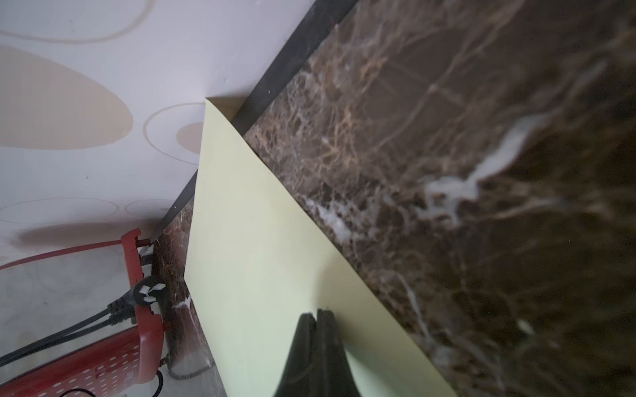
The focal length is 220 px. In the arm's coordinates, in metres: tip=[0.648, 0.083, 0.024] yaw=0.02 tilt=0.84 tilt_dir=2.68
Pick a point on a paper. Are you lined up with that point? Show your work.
Paper: pixel (266, 269)
Spot straight below the gripper: (324, 319)
Gap right in the picture ≈ -0.044 m
Gap up in the picture ≈ 0.009 m
Picture right, in the arm's axes = (cos(yaw), sin(yaw)) = (cos(0.02), sin(0.02)) = (1.000, 0.020)
Picture up, in the arm's axes = (-sin(yaw), cos(yaw)) = (-0.020, 1.000)
Move = gap right × picture right + gap up × picture up = -0.044 × (1.000, 0.020) + 0.009 × (-0.020, 1.000) = (-0.044, 0.008) m
Goal = tip + move = (0.648, 0.083) + (-0.044, 0.008) = (0.604, 0.091) m
Length of the move = √((-0.044)² + 0.008²) = 0.045 m
Lined up (within 0.02 m)? 0.045 ≥ 0.02, so no
